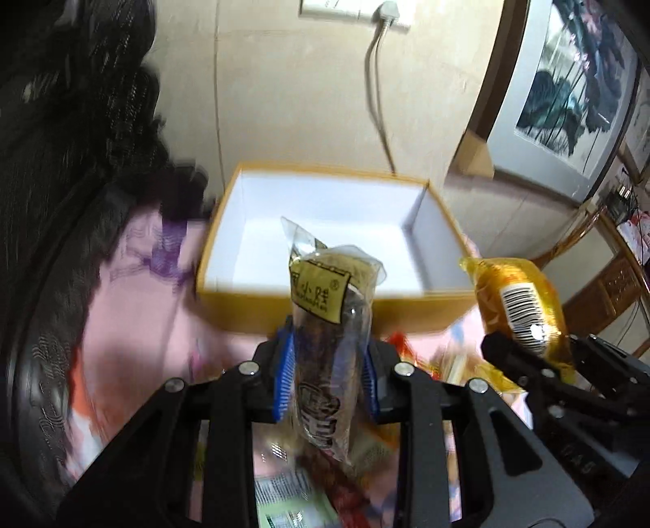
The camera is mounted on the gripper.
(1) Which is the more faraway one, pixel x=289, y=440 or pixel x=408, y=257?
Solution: pixel x=408, y=257
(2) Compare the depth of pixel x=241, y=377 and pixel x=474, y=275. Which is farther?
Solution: pixel x=474, y=275
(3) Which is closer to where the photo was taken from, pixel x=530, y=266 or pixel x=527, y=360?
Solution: pixel x=527, y=360
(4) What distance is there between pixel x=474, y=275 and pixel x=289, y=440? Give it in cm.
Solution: 22.5
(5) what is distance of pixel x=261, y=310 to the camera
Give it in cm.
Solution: 24.2
